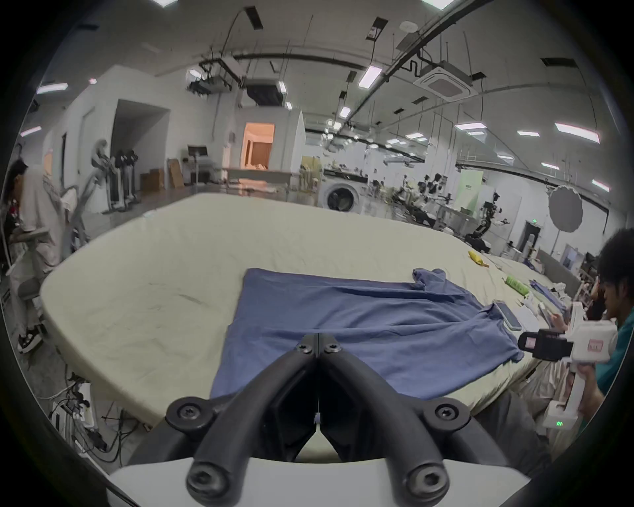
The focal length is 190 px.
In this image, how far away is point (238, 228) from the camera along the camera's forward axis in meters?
0.619

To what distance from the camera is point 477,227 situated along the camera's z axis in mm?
3403

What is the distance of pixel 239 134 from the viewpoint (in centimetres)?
572.2

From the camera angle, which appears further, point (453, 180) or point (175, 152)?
point (453, 180)

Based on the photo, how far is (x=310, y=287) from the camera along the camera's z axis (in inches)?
15.56

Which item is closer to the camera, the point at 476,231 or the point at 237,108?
the point at 476,231

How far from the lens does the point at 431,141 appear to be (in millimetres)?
5838

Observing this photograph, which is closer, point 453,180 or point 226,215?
point 226,215

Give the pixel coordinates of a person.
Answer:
(33, 219)

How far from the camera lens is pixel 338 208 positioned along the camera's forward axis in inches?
94.77

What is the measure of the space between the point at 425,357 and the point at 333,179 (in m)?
2.207

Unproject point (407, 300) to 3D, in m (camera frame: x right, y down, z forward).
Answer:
(0.214, 0.112, 0.405)

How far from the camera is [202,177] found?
4925 millimetres

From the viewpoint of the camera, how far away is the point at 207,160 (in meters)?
4.995

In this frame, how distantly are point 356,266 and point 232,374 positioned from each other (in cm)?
42.4

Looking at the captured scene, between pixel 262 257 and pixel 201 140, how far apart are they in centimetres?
692.0

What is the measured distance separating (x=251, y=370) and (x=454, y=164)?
8715mm

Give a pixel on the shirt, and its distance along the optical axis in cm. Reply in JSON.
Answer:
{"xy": [361, 326], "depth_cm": 31.9}

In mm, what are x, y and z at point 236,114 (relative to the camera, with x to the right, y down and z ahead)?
(-2992, -5168, 5251)
